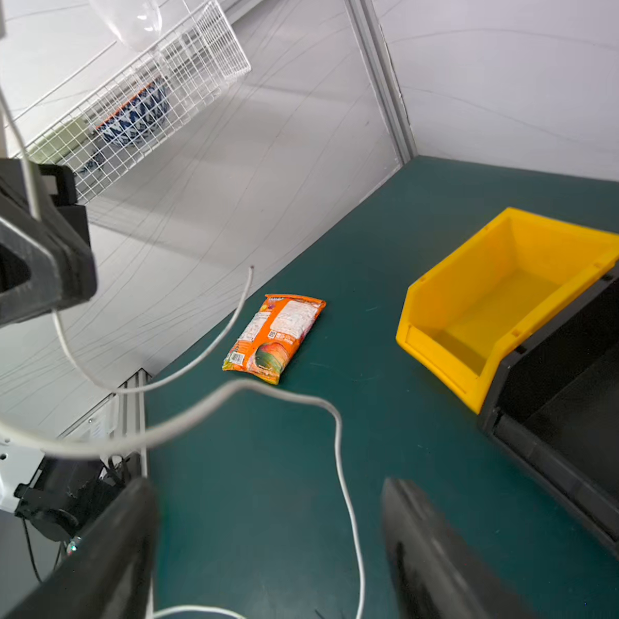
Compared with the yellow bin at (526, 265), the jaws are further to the left in the image.
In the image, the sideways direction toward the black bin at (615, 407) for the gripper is right.
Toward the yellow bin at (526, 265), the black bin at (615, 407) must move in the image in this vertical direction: up.
